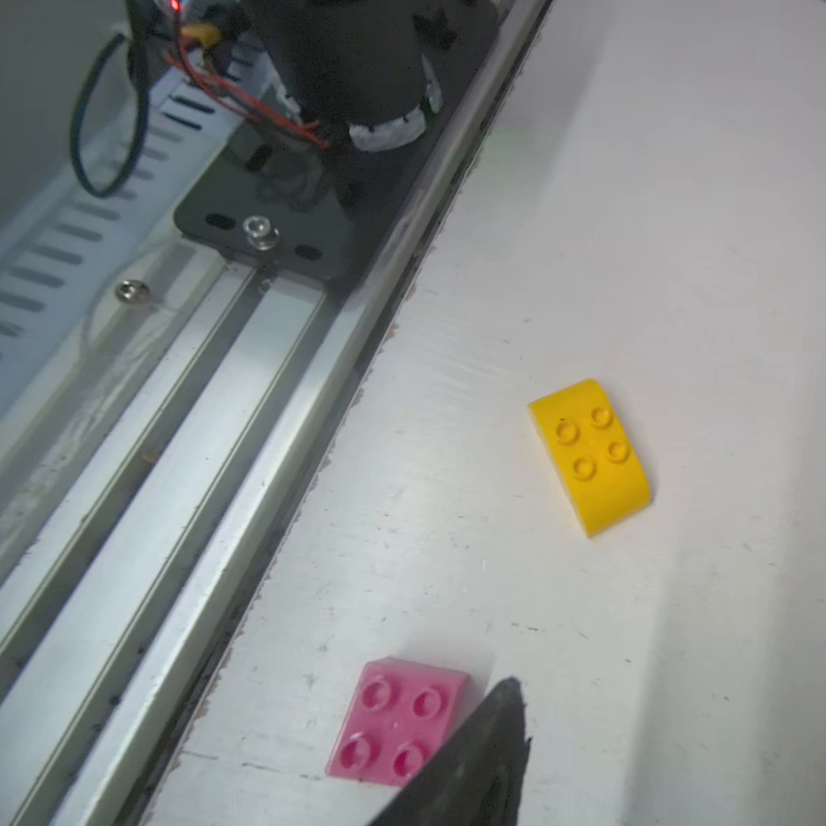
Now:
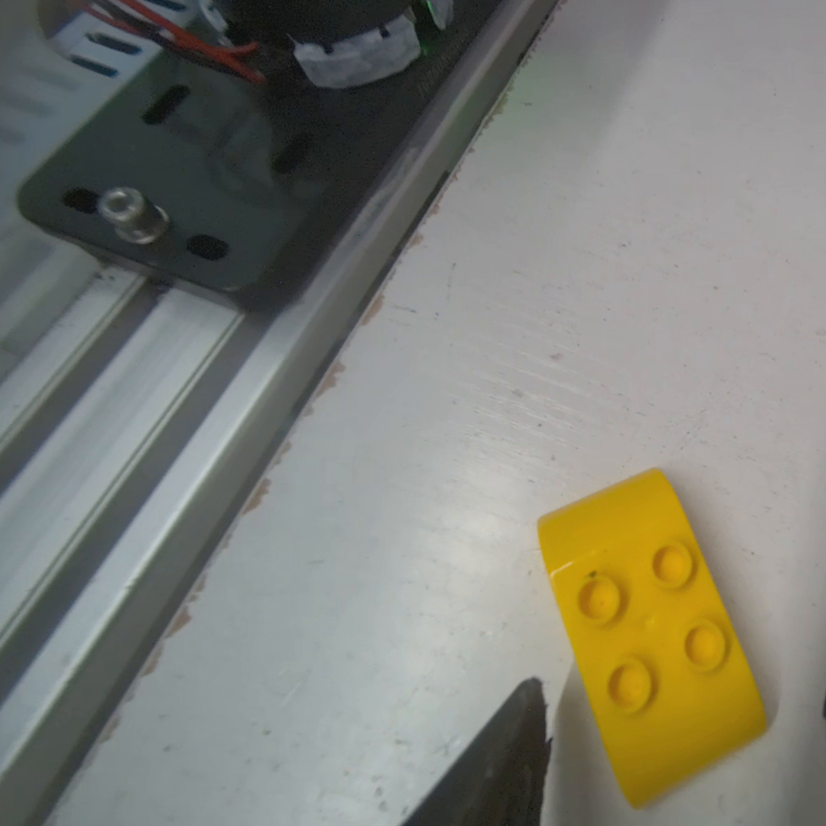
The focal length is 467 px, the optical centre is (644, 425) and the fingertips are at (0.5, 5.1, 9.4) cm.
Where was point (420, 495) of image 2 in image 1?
[453, 398]
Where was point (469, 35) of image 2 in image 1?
[449, 114]
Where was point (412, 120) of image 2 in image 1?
[419, 171]
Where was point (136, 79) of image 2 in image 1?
[231, 139]
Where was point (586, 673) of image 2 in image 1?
[561, 462]
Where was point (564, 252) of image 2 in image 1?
[526, 258]
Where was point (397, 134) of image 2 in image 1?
[411, 181]
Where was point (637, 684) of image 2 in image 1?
[586, 467]
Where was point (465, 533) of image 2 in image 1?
[481, 419]
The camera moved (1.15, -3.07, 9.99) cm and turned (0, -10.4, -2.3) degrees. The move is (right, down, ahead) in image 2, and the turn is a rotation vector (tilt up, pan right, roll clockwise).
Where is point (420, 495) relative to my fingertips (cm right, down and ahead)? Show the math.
In image 1: (453, 398)
Lens distortion: small
Without the rotation = (453, 398) rotated by (0, 10.4, 2.3) degrees = (547, 394)
Disparity in x = 547 - 420 = 127 px
Pixels from centre = 547 - 644 = -97 px
Depth = (focal length × move right - pixels from centre × move ahead) / disparity = (467 × 1.15 - (-97) × 9.99) / 127 = (537.05 - (-969.03)) / 127 = 1506.08 / 127 = 11.9 cm
Right of the camera = (x - centre x) × depth / focal length = (420 - 644) × 11.9 / 467 = -5.7 cm
Down from the camera = (y - centre y) × depth / focal length = (495 - 425) × 11.9 / 467 = 1.8 cm
From the fingertips = (right, down, depth) - fingertips = (-5.7, 1.8, 11.9) - (0.5, 5.1, 9.4) = (-6.2, -3.3, 2.5) cm
Between the fingers? no
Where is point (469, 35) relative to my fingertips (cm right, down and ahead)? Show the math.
In image 1: (449, 114)
Lens distortion: small
Without the rotation = (449, 114) rotated by (0, 10.4, 2.3) degrees = (554, 125)
Disparity in y = 125 - 35 = 90 px
Pixels from centre = 125 - 425 = -300 px
Depth = (focal length × move down - pixels from centre × move ahead) / disparity = (467 × (-3.07) - (-300) × 9.99) / 90 = (-1433.69 - (-2997)) / 90 = 1563.31 / 90 = 17.4 cm
Right of the camera ≈ -6.6 cm
Down from the camera ≈ -13.6 cm
From the fingertips = (right, down, depth) - fingertips = (-6.6, -13.6, 17.4) - (0.5, 5.1, 9.4) = (-7.1, -18.7, 8.0) cm
Between the fingers? no
